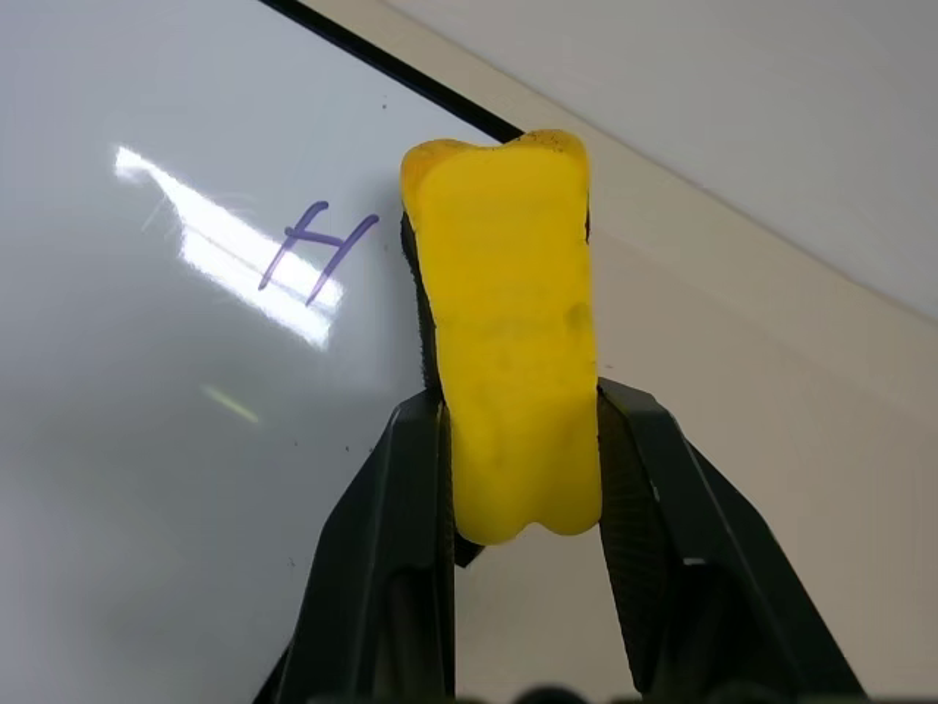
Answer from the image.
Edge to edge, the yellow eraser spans 2.7 cm.
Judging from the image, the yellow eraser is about 6.2 cm long.
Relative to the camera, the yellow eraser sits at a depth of 9.2 cm.
